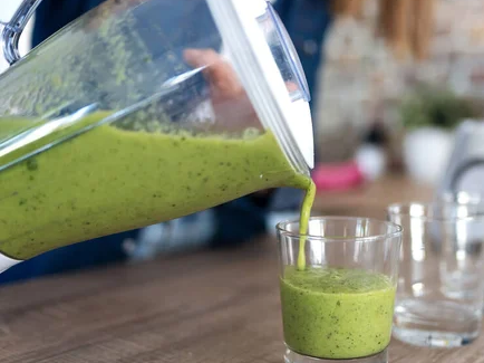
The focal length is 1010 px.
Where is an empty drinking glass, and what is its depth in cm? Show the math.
Position in the image: (441, 273)
Edge pixels: (436, 346), (445, 204)
Apparent size = √((445 - 436)² + (346 - 204)²) = 142 px
Real size ≈ 11.0 cm
Distance = focal length × real size / apparent size = 1010 × 11.0 / 142 = 78.2 cm
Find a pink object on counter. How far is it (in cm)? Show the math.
Position in the image: (337, 177)
Edge pixels: (312, 178), (361, 174)
Apparent size = √((361 - 312)² + (178 - 174)²) = 49 px
Real size ≈ 7.3 cm
Distance = focal length × real size / apparent size = 1010 × 7.3 / 49 = 150.5 cm
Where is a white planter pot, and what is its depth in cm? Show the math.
Position in the image: (427, 153)
Edge pixels: (422, 182), (433, 127)
Apparent size = √((433 - 422)² + (182 - 127)²) = 56 px
Real size ≈ 9.6 cm
Distance = focal length × real size / apparent size = 1010 × 9.6 / 56 = 173.1 cm
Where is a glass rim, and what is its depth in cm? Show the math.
Position in the image: (342, 238)
Edge pixels: (274, 227), (402, 231)
Apparent size = √((402 - 274)² + (231 - 227)²) = 128 px
Real size ≈ 8.7 cm
Distance = focal length × real size / apparent size = 1010 × 8.7 / 128 = 68.6 cm
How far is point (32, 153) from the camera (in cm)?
63.2
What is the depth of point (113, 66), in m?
0.63
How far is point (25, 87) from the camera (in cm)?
64.3
